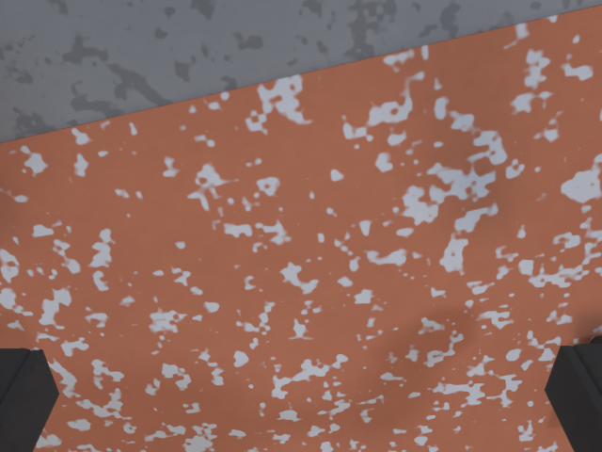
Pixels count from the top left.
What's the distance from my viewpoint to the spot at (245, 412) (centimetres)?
16.4 centimetres
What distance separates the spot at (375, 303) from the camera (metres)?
0.141 metres
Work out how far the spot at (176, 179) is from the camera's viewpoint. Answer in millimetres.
122 millimetres
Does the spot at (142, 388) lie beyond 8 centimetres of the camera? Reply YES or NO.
YES
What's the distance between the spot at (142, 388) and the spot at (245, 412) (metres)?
0.032 metres
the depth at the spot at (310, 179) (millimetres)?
122 millimetres
